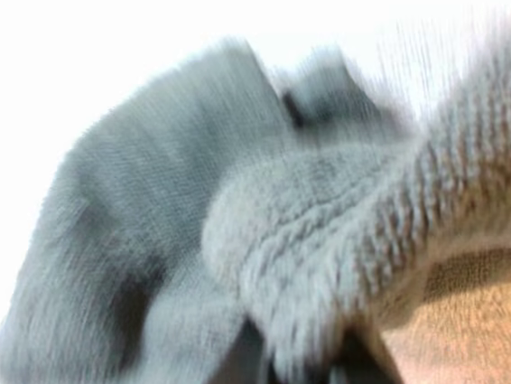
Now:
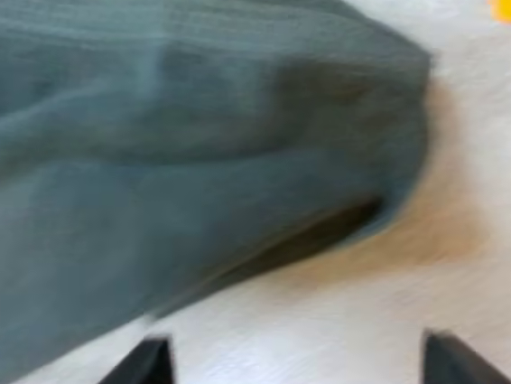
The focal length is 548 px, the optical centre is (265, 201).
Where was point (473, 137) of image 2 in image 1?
out of view
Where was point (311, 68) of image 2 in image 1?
out of view
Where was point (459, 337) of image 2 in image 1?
out of view
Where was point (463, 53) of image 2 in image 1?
out of view
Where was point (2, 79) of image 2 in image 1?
out of view
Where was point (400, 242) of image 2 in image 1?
out of view
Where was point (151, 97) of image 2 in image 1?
out of view
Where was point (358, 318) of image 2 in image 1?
out of view
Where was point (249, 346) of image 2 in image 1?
out of view
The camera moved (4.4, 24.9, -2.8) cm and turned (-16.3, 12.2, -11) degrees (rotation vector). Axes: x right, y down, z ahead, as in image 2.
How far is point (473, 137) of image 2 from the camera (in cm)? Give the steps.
Match in image 1: out of view, so can't triangulate
Depth ≈ 28.8 cm
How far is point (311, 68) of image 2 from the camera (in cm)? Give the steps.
Match in image 1: out of view, so can't triangulate
Depth ≈ 19.1 cm
